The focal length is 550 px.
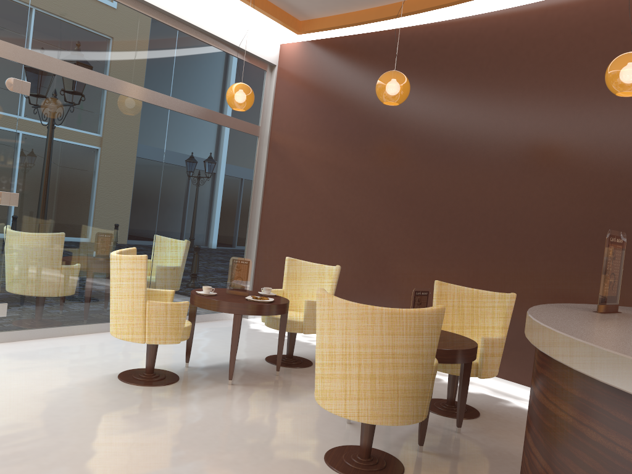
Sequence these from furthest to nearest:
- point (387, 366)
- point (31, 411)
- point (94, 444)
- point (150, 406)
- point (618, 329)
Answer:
point (150, 406), point (31, 411), point (94, 444), point (387, 366), point (618, 329)

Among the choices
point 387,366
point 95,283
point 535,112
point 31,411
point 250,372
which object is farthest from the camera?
point 95,283

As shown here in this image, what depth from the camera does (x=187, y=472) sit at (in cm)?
288

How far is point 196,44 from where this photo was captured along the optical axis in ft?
21.1

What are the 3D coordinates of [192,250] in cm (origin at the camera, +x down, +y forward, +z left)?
(17, 671, 151)

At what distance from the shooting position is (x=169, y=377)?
4.46 meters

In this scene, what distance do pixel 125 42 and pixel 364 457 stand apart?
469 centimetres

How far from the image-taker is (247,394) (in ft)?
14.0

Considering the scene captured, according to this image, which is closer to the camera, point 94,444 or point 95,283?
point 94,444

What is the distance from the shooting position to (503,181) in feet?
18.0

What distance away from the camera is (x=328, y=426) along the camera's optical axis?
12.5 ft

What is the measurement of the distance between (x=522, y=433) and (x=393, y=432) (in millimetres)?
1058

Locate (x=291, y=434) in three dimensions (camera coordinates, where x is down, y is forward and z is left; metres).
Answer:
(1.29, 3.56, 0.16)

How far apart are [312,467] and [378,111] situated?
4.50m

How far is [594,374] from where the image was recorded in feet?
5.42

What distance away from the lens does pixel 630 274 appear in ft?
14.7

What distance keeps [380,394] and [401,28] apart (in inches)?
191

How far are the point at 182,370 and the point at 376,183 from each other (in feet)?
10.3

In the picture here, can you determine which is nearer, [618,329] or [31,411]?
[618,329]

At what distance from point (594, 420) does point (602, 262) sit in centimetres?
340

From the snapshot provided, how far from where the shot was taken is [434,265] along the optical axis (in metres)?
5.96

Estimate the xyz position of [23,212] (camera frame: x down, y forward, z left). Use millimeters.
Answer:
(-228, 4983, 2666)

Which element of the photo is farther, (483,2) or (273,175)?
(273,175)
